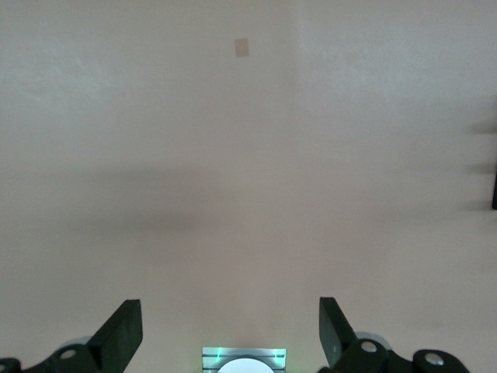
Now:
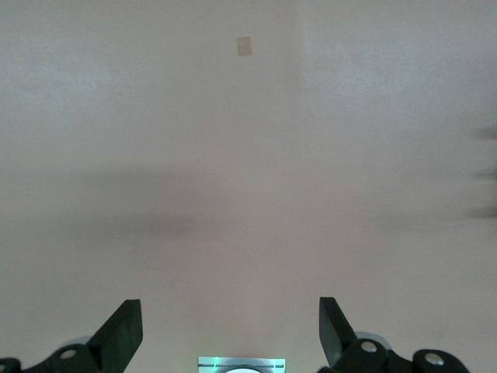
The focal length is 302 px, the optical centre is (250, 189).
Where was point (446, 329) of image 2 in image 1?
[442, 319]
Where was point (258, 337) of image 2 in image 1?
[260, 328]
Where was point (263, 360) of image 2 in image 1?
[265, 350]
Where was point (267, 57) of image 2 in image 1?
[264, 58]
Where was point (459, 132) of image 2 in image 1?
[452, 128]
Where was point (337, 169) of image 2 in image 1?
[333, 165]
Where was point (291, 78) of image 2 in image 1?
[288, 78]
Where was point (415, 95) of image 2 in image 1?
[409, 93]
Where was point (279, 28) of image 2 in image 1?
[276, 29]
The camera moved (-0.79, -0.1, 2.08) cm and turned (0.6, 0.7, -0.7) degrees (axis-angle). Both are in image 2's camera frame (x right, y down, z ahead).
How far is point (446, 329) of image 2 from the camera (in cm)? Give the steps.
Match in image 1: (442, 319)
Lens distortion: small
With the camera's turn undone = (442, 319) rotated by (-0.6, -0.7, 0.7) degrees = (436, 324)
Disparity in x = 436 - 446 = -10 px
Pixels from centre = 436 - 250 = 186 px
Depth = (focal length * move right - pixels from centre * move ahead) / disparity = (302 * (-0.79) - 186 * 2.08) / (-10) = (-238.58 - 386.88) / (-10) = -625.46 / (-10) = 62.5 cm
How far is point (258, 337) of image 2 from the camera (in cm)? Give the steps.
Match in image 1: (260, 328)
Lens distortion: small
With the camera's turn undone = (260, 328) rotated by (-0.6, -0.7, 0.7) degrees = (255, 332)
Disparity in y = 332 - 337 = -5 px, too small to triangulate
Depth by eye: about 64.9 cm
